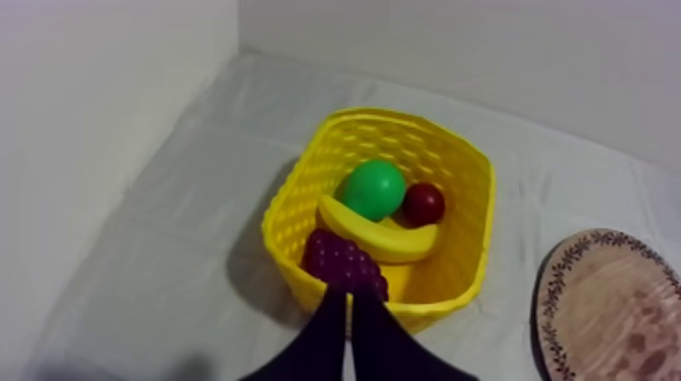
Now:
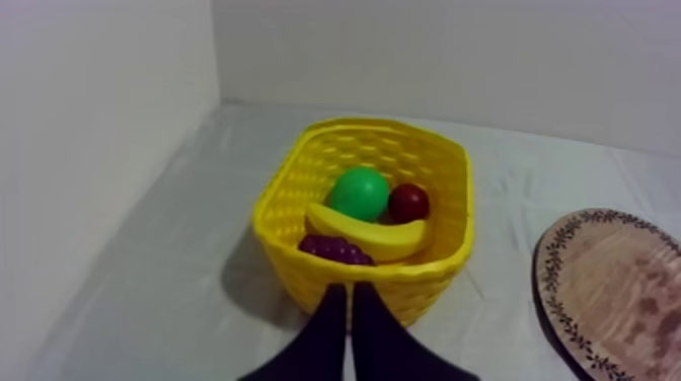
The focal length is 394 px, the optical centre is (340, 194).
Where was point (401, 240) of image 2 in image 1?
[412, 247]
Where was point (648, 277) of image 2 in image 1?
[643, 311]
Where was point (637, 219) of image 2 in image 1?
[645, 247]
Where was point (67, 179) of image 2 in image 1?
[70, 155]
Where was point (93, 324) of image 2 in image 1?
[98, 302]
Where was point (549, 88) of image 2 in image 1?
[583, 88]
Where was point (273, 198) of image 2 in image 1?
[286, 198]
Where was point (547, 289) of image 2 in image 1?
[545, 313]
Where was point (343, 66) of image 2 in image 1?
[370, 31]
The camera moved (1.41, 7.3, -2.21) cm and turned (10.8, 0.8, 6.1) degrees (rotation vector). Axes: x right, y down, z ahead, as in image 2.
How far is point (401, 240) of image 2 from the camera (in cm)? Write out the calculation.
In image 1: (412, 247)
Lens distortion: small
Corrected for the turn = (412, 247) rotated by (-10.8, -0.8, -6.1) degrees = (419, 317)
Parallax in y = 317 - 240 = 77 px
Pixels from centre = 317 - 194 = 123 px
Depth = (focal length * move down - pixels from centre * move ahead) / parallax = (394 * 7.3 - 123 * (-2.21)) / 77 = (2876.2 - (-271.83)) / 77 = 3148.03 / 77 = 40.9 cm
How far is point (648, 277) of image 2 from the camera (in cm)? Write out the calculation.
In image 1: (643, 311)
Lens distortion: too large to triangulate
Depth: about 36.9 cm
